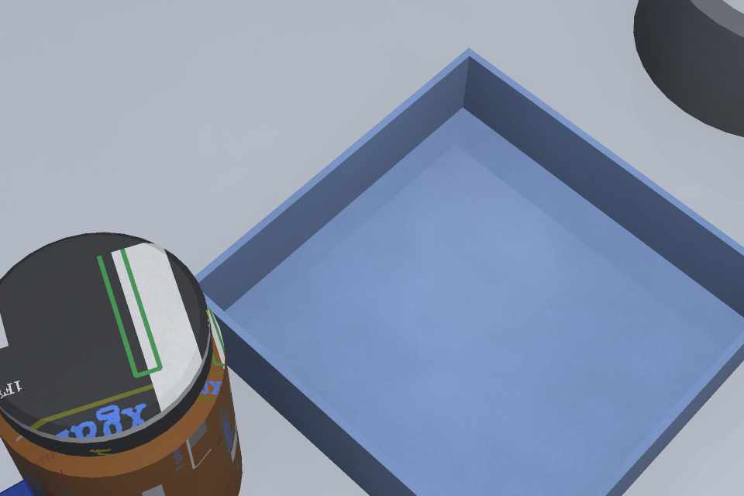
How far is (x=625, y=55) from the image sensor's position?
491mm

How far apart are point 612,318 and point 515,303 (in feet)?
0.10

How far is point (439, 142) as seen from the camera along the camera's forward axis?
46.5 cm

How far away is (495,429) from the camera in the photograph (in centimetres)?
40.8

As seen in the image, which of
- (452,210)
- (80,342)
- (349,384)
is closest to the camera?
(80,342)

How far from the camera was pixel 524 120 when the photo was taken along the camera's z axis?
0.45m

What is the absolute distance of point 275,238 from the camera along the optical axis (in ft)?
1.39

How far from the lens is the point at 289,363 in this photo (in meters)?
0.42

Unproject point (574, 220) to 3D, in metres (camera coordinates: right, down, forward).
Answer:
(0.069, -0.009, 0.449)

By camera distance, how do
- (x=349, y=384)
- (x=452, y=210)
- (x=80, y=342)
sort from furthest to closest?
(x=452, y=210)
(x=349, y=384)
(x=80, y=342)

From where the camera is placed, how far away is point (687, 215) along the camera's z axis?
0.42m

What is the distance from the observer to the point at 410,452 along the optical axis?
404 millimetres

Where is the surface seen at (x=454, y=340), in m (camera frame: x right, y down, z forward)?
(0.026, 0.030, 0.424)

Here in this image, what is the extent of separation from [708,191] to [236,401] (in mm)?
179

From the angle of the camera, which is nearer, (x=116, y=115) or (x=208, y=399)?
(x=208, y=399)

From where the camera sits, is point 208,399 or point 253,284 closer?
point 208,399

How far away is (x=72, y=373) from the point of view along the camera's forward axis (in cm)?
31.0

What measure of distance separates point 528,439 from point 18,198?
0.19 meters

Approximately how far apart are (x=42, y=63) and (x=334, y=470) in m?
0.19

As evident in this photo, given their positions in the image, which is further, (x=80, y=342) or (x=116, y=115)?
(x=116, y=115)

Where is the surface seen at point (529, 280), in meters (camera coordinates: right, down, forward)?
(0.052, 0.011, 0.436)

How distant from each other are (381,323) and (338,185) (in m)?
0.05

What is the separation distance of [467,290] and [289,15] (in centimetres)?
13.5
